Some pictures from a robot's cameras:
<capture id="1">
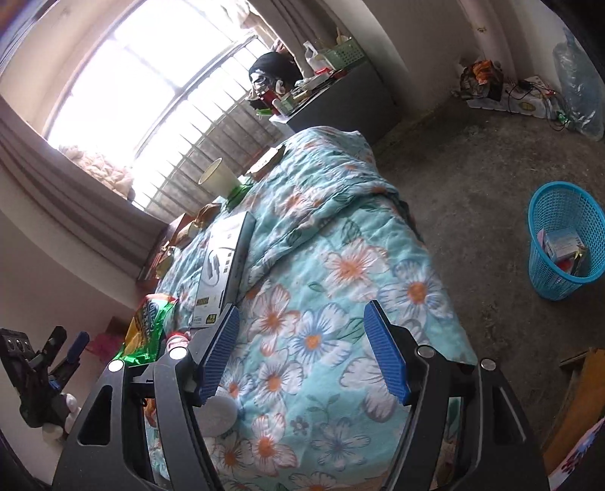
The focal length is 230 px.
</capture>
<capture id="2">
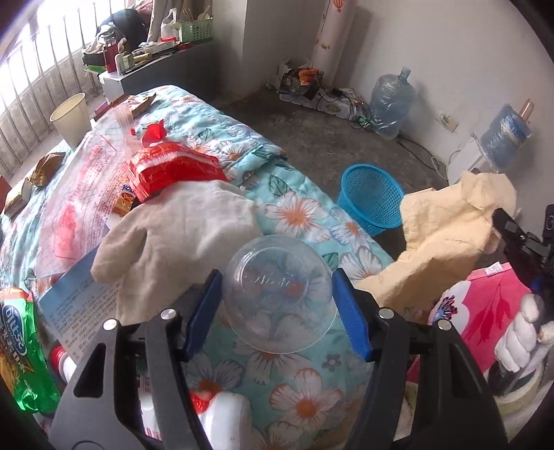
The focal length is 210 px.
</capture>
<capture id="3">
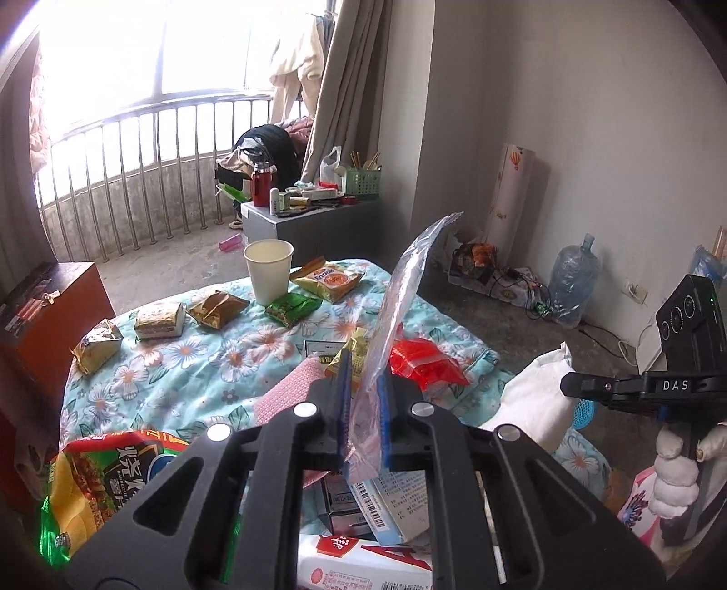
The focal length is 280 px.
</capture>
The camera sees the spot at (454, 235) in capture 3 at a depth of 65in.
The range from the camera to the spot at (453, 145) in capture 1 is 31in.
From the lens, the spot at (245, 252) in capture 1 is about 13in away.
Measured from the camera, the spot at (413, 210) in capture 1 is 31in away.
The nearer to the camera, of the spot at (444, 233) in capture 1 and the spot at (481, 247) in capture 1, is the spot at (481, 247) in capture 1.
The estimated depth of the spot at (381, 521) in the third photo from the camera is 5in.
